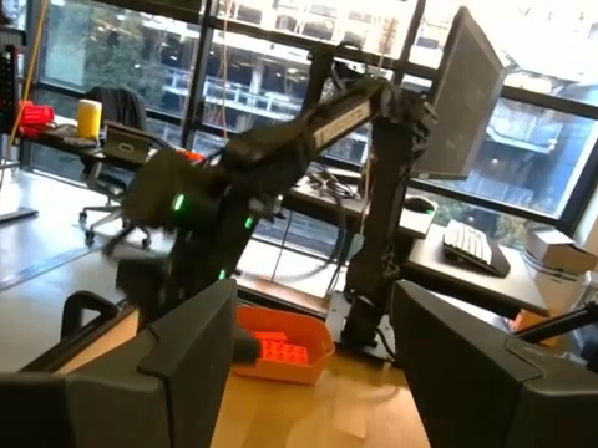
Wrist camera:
Which is nearer to the camera, would you say: the surface at (279, 66) or the orange tub at (282, 351)?
A: the orange tub at (282, 351) B: the surface at (279, 66)
A

From the camera, how far is the surface at (231, 372)?
A: 1.15 meters B: 0.55 meters C: 2.40 meters
B

Let me know the depth of the surface at (257, 118).
A: 3.47 meters B: 14.01 meters C: 6.97 meters D: 1.72 meters
A

I'd like the distance from the camera to the surface at (552, 95).
A: 3.16 meters B: 5.81 meters C: 10.68 meters D: 19.65 meters
A

The surface at (191, 264) — depth?
A: 0.37 meters B: 1.13 meters C: 0.64 meters D: 1.97 meters
A

Estimate depth: the surface at (405, 80).
A: 7.92 meters B: 2.13 meters C: 5.11 meters D: 3.30 meters
D

the depth at the surface at (540, 203)?
A: 2.30 meters B: 3.32 meters
B

In three-dimensional space, how far apart are the orange tub at (282, 351) and the surface at (540, 203)?
A: 4.91 meters B: 3.40 meters
B

